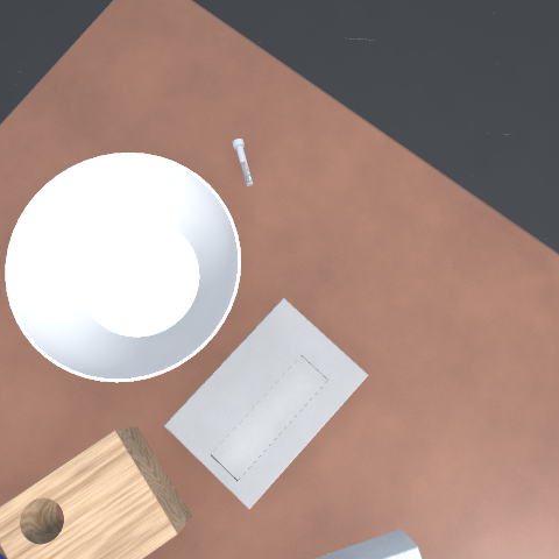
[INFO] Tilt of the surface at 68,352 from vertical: 32 degrees
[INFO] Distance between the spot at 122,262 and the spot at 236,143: 91 millimeters
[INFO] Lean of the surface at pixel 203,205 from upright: 33 degrees
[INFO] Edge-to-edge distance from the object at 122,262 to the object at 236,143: 35 millimeters
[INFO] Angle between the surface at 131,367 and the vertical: 32 degrees
